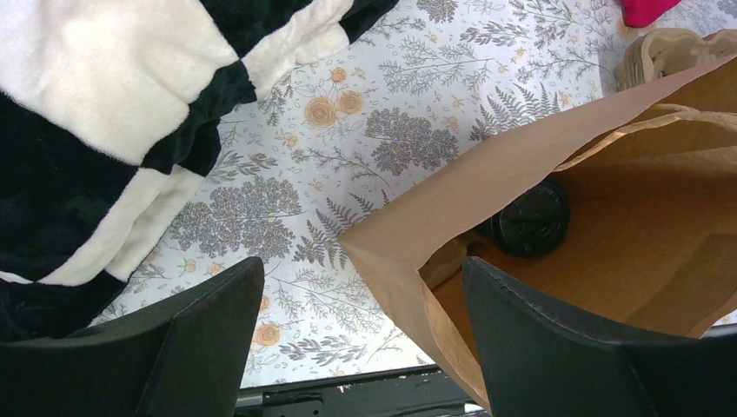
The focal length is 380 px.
Measured from the gripper fingertips, where does the black lid sit? Use cm and the camera axes x right, y down, z forward, and give x, y, z. (16.0, -0.6, 22.1)
